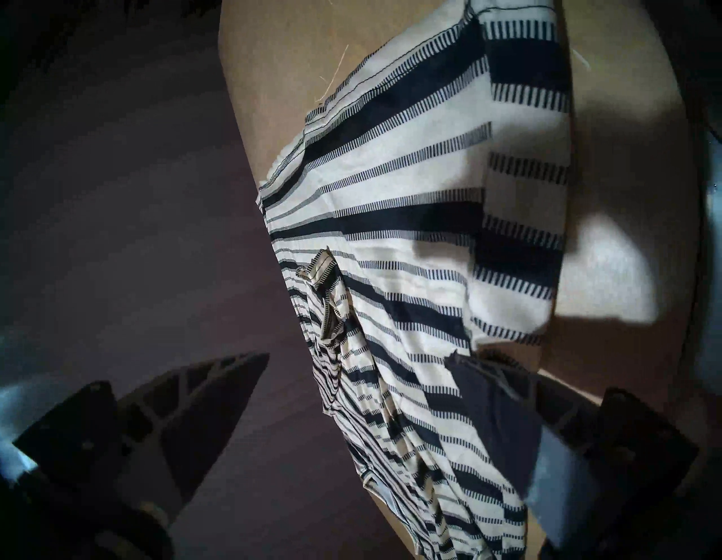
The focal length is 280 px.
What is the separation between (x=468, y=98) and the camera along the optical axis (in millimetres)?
83

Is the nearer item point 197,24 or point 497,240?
point 497,240

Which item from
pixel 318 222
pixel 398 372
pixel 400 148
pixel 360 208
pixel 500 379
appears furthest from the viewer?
pixel 318 222

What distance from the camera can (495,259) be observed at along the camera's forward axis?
0.289 feet

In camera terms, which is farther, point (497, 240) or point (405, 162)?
point (405, 162)

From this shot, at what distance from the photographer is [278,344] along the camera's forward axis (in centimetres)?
115.6

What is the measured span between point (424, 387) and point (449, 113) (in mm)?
145

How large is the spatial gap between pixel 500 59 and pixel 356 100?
0.095 metres

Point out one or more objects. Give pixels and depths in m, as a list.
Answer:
- shirt [390,235]: 0.160 m

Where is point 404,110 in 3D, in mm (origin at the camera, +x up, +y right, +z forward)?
(75, 21, 117)

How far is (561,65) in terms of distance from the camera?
0.177 ft

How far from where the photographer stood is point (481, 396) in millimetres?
83

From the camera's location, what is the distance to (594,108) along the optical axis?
0.188 ft

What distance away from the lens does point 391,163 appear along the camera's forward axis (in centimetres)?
14.1

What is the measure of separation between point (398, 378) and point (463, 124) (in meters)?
0.173

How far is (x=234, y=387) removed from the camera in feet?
0.274

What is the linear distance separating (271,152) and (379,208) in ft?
0.826

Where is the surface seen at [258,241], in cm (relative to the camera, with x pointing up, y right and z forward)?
(13.9, -37.8, 103.5)
